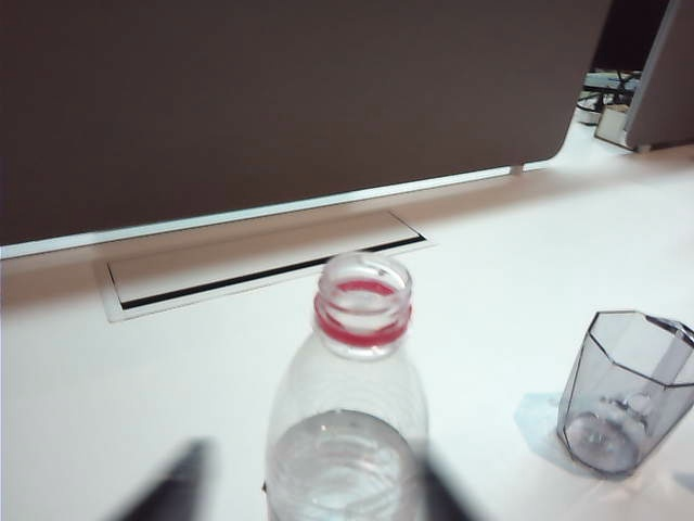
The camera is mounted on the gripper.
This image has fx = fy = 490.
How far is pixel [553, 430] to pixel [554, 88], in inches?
24.2 in.
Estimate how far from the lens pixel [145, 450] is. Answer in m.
0.348 m.
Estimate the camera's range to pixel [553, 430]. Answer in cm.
39.5 cm.
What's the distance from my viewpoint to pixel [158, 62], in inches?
19.4 in.
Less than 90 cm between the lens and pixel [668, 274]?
Yes.
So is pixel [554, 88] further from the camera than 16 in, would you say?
Yes.
